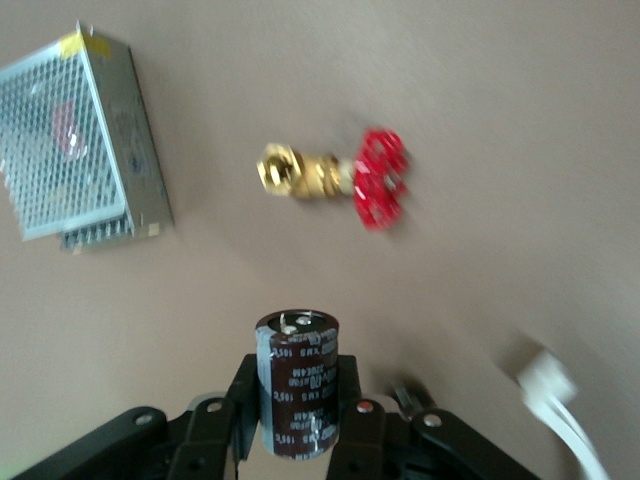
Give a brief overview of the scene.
A black gripper at the bottom of the view has a dark cylinder with pale printing between its fingers. Beyond it, a perforated metal box, a piece of brass plumbing hardware and a white cable with a connector are spread out on a plain beige surface.
What depth does the camera see the dark cylindrical electrolytic capacitor seen at <296, 381> at in cm?
That's 12.6 cm.
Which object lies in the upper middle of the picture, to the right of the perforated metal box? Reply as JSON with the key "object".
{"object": "brass valve with a red handle"}
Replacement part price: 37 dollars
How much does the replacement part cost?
37 dollars
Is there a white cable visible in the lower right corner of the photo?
Yes, there is.
